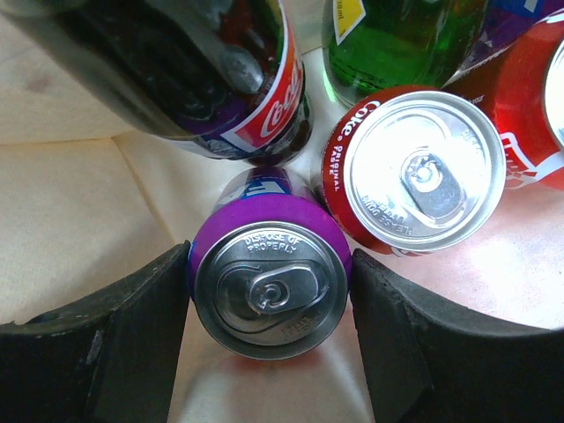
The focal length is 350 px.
### How far is it from the green bottle @ <397, 35> over to the cola bottle @ <176, 70>?
86 millimeters

### camera to the cola bottle @ <176, 70> longer than camera to the green bottle @ <397, 35>?
nope

### How far away from the viewer does pixel <277, 262> sit?
115 millimeters

### Where along the depth axis is the purple can @ <269, 282>, counting from the camera?
113 millimeters

